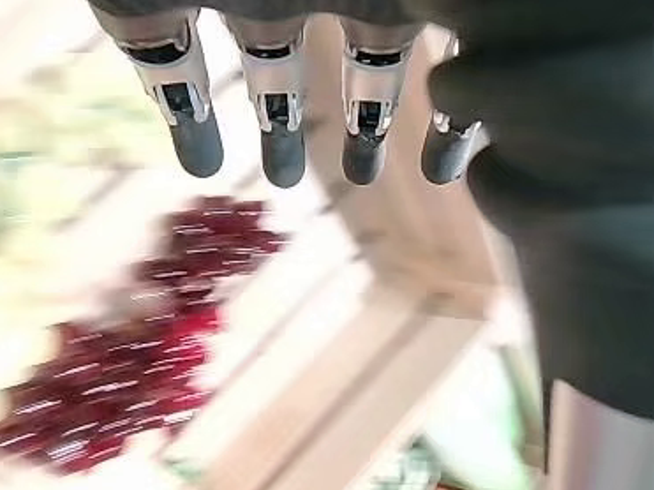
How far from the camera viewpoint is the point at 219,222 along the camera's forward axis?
42.7 centimetres

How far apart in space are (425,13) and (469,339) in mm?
477

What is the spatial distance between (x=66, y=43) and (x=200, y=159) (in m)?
0.223

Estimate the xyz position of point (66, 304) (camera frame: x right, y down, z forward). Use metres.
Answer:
(-0.184, 0.042, 0.388)

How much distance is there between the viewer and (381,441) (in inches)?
18.75

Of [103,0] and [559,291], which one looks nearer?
[559,291]

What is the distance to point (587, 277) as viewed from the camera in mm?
64

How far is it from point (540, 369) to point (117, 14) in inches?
3.49

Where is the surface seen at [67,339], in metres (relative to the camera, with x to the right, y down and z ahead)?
(-0.175, 0.064, 0.370)

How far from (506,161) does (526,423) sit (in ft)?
2.160

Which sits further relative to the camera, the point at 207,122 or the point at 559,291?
the point at 207,122

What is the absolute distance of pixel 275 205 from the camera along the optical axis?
487 mm

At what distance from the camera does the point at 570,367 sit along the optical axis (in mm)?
72

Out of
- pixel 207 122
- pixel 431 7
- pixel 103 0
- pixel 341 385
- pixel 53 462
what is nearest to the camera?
pixel 431 7

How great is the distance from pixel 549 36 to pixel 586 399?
1.81 inches

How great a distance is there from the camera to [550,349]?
0.242ft

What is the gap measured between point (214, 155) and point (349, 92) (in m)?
0.044

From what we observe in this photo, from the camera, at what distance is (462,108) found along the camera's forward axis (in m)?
0.065

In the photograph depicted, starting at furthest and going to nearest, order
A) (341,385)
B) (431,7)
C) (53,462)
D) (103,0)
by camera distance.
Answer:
(341,385)
(53,462)
(103,0)
(431,7)

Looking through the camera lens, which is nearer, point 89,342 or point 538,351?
point 538,351

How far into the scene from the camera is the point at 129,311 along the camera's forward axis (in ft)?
1.330

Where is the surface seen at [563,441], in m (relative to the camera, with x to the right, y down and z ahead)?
(0.034, 0.029, 0.079)

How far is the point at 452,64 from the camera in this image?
0.065 metres
